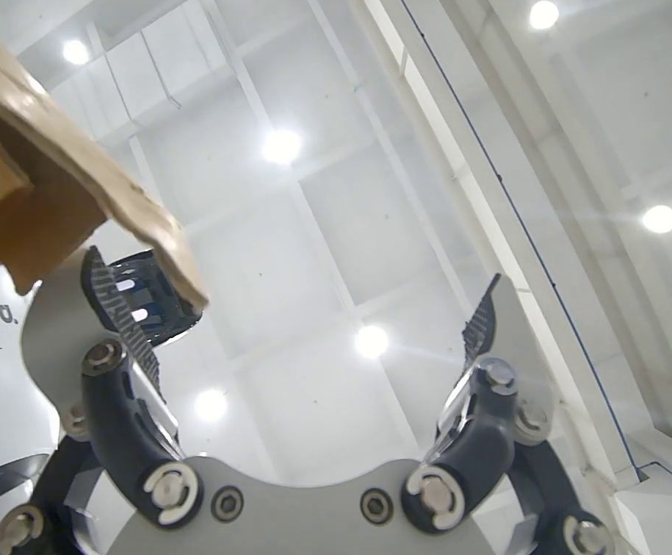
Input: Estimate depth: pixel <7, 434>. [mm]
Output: Around 279 millimeters
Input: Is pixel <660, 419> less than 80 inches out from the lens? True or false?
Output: False
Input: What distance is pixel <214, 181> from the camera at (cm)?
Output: Around 525.8 centimeters
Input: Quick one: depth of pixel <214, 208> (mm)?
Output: Around 5298 millimeters
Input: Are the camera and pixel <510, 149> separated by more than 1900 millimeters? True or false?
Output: True
